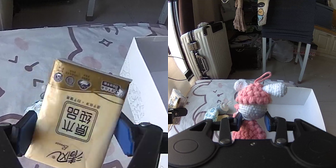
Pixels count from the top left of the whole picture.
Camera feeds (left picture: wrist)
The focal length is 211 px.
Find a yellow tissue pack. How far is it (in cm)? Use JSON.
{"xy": [80, 114], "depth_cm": 12.8}
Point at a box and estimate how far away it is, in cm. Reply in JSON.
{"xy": [146, 91], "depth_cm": 35.4}
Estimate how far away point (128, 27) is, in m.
0.604
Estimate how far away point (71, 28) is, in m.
0.565
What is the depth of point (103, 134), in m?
0.127
